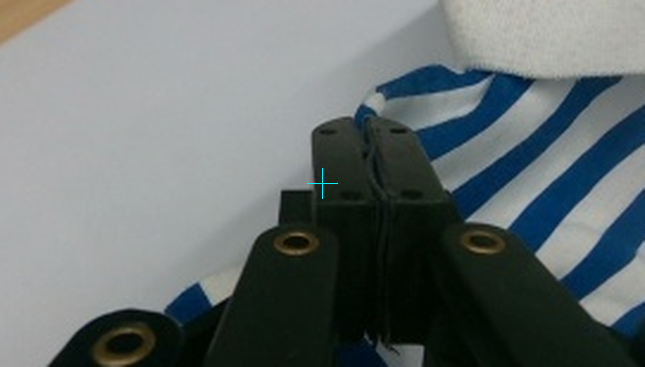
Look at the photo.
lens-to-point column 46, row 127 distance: 21.1cm
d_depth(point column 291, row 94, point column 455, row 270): 13.3cm
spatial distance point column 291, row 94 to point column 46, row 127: 10.2cm
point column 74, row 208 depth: 19.3cm
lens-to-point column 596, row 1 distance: 12.0cm
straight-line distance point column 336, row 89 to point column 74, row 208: 10.9cm
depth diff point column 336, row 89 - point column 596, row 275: 6.7cm
